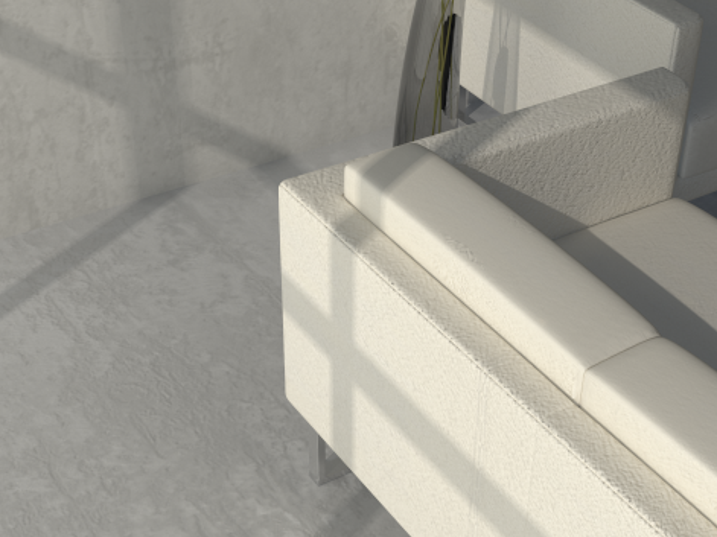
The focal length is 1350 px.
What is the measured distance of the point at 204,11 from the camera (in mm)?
2996

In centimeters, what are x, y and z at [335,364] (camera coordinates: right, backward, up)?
(-3, -211, -15)

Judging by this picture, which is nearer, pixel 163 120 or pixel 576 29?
pixel 576 29

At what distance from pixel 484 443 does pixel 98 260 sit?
55.2 inches

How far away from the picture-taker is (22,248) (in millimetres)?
2982

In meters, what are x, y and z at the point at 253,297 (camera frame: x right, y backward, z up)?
(-0.22, -2.85, -0.06)

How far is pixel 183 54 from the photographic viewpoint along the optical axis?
3.02m

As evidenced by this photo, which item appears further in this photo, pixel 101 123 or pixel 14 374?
pixel 101 123

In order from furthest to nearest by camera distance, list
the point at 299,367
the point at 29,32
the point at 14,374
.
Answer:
the point at 29,32, the point at 14,374, the point at 299,367

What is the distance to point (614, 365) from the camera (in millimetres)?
1636

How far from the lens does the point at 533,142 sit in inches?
87.7

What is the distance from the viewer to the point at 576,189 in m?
2.34

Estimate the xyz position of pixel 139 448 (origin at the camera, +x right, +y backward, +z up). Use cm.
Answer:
(-39, -247, -33)

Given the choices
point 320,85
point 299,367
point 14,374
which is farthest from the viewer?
point 320,85

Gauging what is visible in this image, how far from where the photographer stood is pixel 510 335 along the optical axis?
1761 mm

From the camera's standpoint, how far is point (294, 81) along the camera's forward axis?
10.6 feet

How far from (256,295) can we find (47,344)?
0.43 m

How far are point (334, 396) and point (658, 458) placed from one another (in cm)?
72

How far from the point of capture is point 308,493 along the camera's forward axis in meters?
2.37

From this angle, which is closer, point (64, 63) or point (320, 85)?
point (64, 63)

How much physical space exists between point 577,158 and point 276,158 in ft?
3.78

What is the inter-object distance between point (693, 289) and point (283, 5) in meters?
1.29

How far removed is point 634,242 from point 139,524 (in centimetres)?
98
